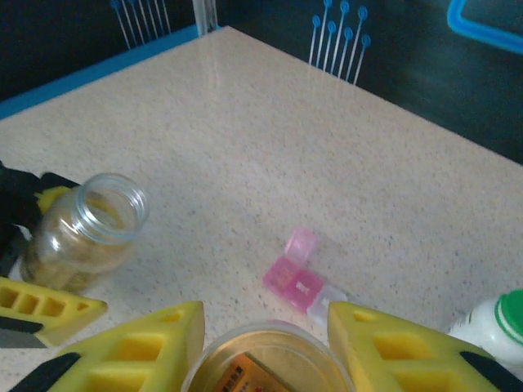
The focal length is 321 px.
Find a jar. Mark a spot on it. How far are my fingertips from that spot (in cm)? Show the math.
Where the fingertips would meet: at (267, 318), depth: about 9.3 cm
Jar: at (83, 236), depth: about 16.2 cm
Forward = object depth - fingertip depth = 16.2 - 9.3 = 6.9 cm
Right of the fingertips: about -9.3 cm
Down from the fingertips: about -1.5 cm
Distance = sqrt(forward^2 + right^2 + down^2) = sqrt(6.9^2 + (-9.3)^2 + (-1.5)^2) = 11.7 cm
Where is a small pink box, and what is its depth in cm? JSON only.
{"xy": [294, 282], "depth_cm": 34.1}
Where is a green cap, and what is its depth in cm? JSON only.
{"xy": [500, 326], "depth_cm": 24.2}
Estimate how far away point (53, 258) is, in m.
0.170
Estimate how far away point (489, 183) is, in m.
0.458
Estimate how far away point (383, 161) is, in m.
0.486
